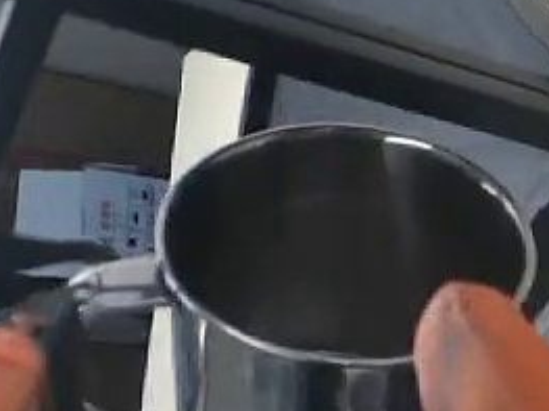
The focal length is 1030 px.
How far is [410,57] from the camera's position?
0.806ft

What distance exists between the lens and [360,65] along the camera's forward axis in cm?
23.8

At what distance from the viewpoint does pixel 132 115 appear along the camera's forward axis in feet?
7.147

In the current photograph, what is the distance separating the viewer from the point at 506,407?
0.095 metres

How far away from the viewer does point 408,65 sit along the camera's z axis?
243mm

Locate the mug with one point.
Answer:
[337, 347]

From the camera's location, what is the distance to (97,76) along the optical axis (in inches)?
85.96

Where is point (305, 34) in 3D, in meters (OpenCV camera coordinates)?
(0.007, -0.039, 0.233)

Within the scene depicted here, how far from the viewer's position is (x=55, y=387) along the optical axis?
0.103m

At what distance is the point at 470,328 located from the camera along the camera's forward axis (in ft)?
0.347

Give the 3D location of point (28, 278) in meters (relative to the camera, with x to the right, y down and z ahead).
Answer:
(-0.061, 0.018, 0.258)
